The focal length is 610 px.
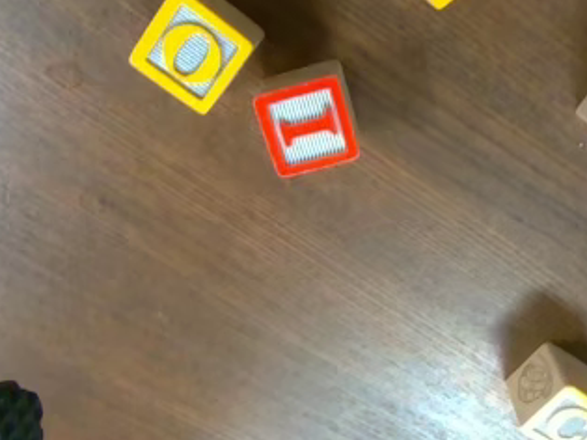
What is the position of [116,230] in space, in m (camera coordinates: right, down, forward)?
(-0.074, 0.004, 0.261)

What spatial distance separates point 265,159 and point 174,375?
4.64 inches

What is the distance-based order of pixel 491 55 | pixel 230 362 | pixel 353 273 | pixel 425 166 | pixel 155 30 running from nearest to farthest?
pixel 155 30 → pixel 491 55 → pixel 425 166 → pixel 353 273 → pixel 230 362

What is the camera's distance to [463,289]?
258 mm

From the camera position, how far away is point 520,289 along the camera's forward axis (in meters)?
0.255

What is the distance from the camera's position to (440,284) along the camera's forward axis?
10.13 inches

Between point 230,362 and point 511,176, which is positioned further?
point 230,362

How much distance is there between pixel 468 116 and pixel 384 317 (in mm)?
96

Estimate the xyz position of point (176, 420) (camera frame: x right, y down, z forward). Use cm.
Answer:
(-5.7, 9.7, 30.3)

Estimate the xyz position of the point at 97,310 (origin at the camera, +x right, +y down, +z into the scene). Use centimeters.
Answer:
(-8.7, 4.0, 27.9)

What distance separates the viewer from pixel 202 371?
0.289 metres

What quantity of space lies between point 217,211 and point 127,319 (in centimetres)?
7.0

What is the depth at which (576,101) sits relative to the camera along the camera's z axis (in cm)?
21.9

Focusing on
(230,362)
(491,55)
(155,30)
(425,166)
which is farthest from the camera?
(230,362)

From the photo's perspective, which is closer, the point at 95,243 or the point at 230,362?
the point at 95,243

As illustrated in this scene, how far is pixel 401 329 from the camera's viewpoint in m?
0.269

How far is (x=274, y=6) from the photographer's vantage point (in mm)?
216

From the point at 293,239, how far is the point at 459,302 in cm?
7.7

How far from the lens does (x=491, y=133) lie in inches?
8.95

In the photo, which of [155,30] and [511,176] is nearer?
[155,30]

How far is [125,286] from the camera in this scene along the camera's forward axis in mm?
273

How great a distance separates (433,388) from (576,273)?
85mm

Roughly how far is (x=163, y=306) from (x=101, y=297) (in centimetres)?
2.7
